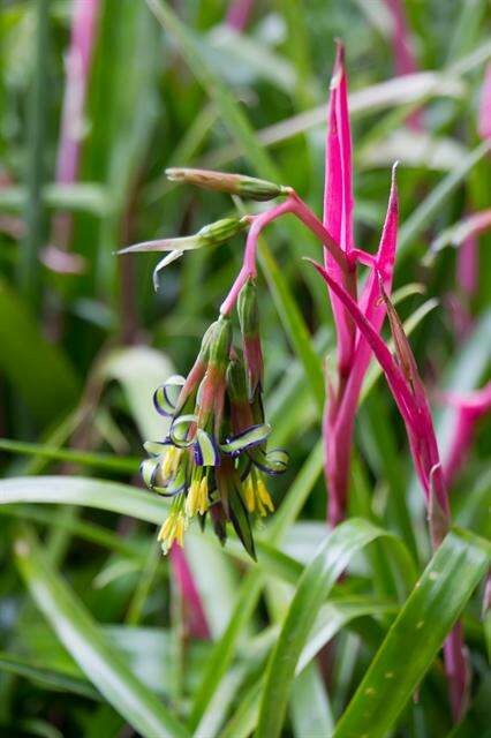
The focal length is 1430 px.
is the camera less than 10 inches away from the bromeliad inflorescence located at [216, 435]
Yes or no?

no

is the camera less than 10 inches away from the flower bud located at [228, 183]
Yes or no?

no

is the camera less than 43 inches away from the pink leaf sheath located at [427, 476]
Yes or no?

yes

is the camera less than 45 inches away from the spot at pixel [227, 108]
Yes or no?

yes

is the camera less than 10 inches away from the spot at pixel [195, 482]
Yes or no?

no

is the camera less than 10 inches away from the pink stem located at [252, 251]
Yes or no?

no

